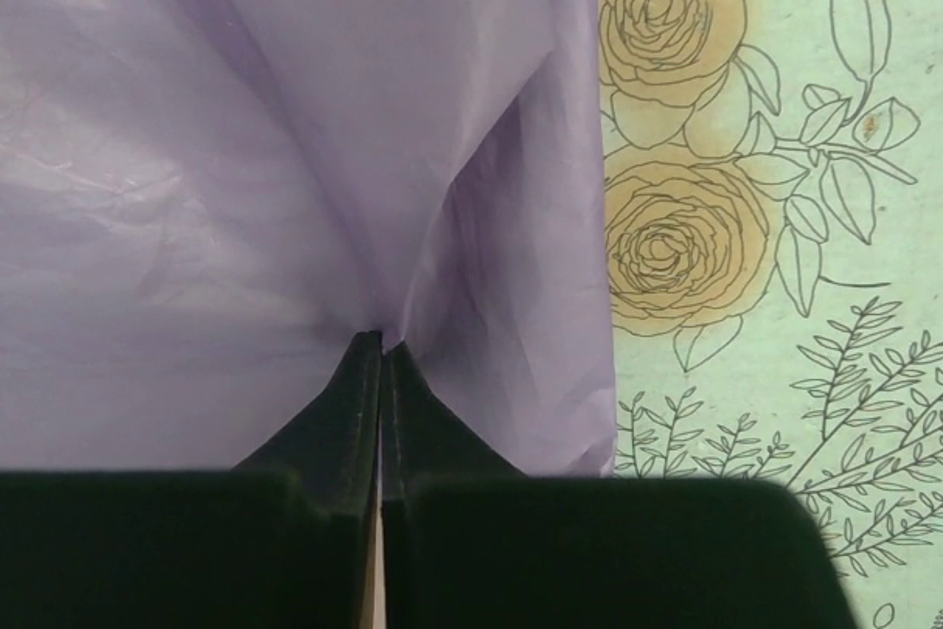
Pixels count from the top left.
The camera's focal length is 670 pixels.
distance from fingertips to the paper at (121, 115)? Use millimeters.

74 millimeters.

